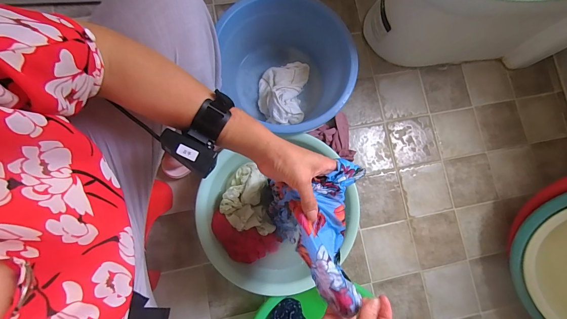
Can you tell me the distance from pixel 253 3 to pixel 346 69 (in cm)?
30.1

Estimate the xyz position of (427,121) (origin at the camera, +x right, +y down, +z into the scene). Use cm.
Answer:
(45.9, -12.2, 89.8)

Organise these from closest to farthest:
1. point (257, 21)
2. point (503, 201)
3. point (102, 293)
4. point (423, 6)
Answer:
point (102, 293)
point (423, 6)
point (257, 21)
point (503, 201)

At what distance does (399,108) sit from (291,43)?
0.392 metres

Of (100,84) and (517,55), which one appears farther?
(517,55)

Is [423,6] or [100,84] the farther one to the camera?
[423,6]

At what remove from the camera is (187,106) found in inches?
12.95

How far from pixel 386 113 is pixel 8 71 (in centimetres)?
86.2

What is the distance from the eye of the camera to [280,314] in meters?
0.703

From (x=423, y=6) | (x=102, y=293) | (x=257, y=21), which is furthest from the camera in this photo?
(x=257, y=21)

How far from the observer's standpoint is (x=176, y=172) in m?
0.748

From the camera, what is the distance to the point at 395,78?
35.57 inches

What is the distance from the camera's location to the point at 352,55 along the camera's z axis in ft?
2.404

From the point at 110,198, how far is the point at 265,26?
63.0 cm

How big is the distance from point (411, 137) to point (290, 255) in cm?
52.1

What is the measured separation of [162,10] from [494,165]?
3.284 ft

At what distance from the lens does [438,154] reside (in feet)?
2.892

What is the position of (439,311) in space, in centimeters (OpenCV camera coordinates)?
(44.5, 43.3, 80.6)

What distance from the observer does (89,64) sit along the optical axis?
281 millimetres

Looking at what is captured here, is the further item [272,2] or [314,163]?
[272,2]

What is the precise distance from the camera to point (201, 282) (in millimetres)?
756

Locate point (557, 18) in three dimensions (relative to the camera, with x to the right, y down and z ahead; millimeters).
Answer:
(699, -359, 719)

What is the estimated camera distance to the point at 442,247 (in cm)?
83.4
